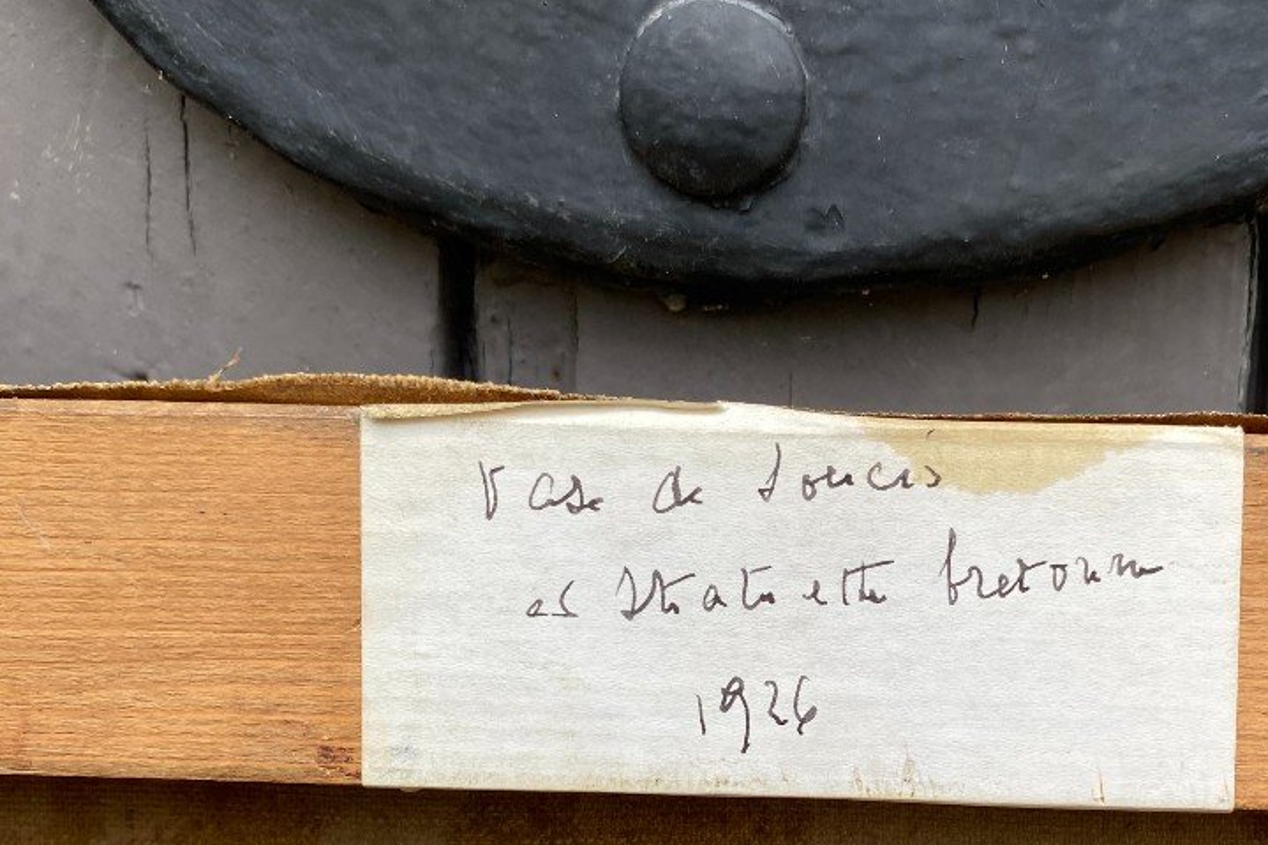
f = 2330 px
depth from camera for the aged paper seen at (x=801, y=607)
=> Close to 27.2 cm.
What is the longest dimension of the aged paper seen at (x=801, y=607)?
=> Probably 10.1 cm.
